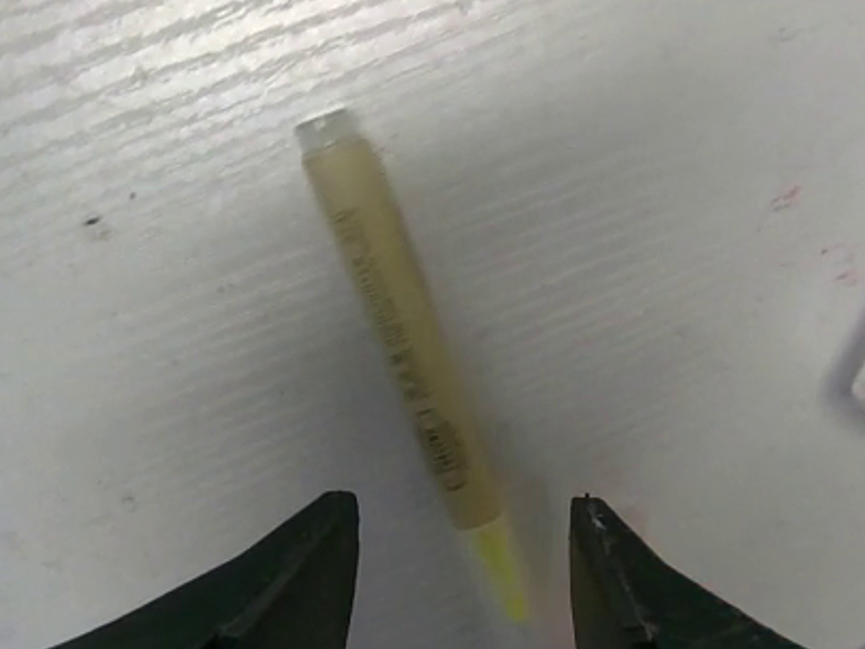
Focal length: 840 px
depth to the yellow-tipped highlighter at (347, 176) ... 15.0 cm.
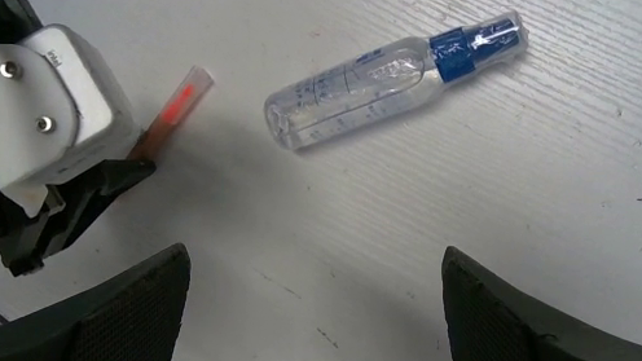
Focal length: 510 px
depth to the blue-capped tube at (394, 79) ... 24.3 cm.
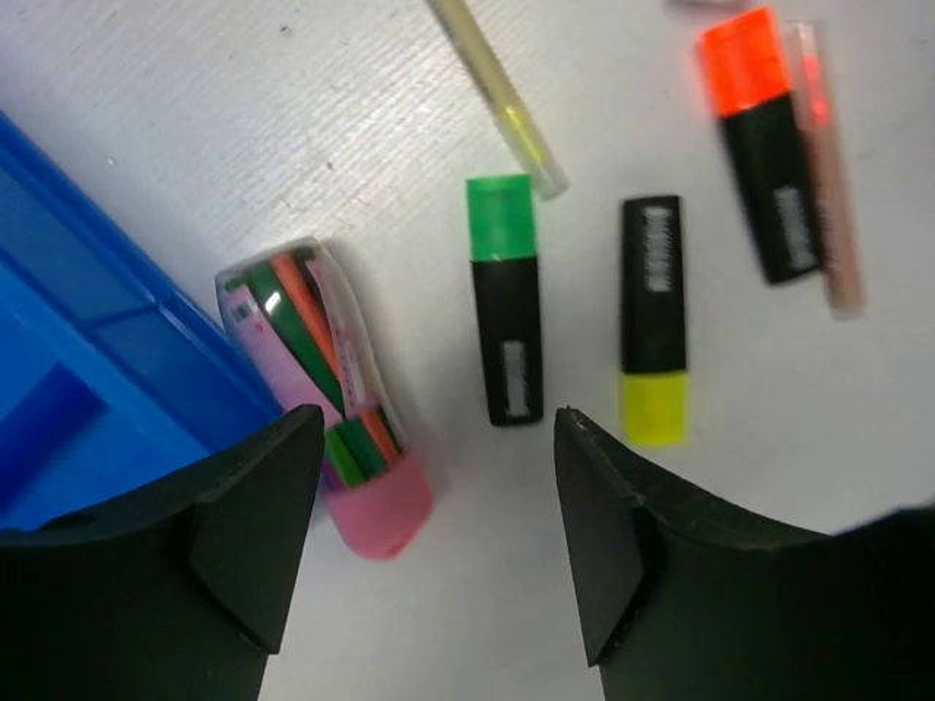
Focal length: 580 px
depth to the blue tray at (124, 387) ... 18.2 cm.
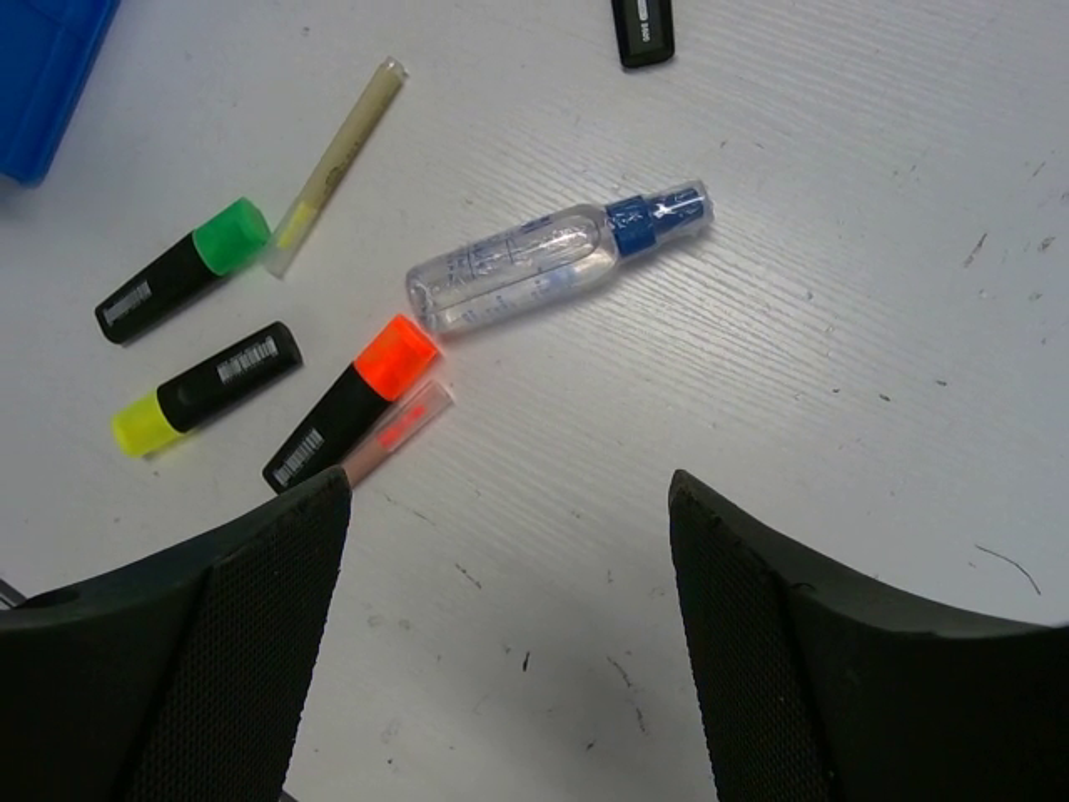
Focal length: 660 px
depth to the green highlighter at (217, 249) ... 32.0 cm.
